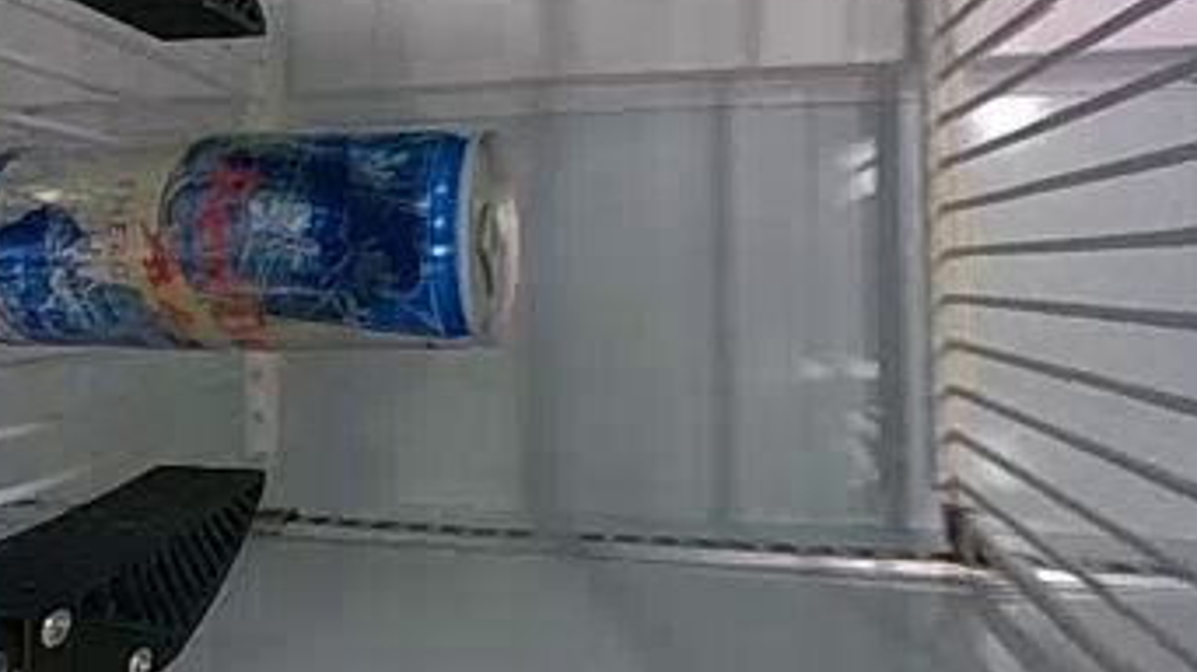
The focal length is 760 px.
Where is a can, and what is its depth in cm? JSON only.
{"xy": [295, 239], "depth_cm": 15.9}
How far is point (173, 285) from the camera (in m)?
0.166
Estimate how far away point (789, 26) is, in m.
0.310
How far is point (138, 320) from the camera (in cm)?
17.3
